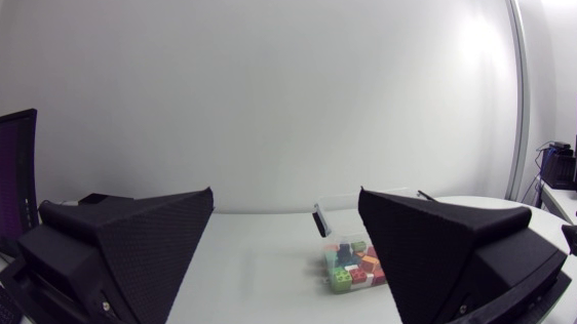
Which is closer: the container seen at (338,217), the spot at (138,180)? container seen at (338,217)
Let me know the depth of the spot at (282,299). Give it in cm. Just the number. 43.5
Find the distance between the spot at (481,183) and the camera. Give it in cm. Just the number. 93.3
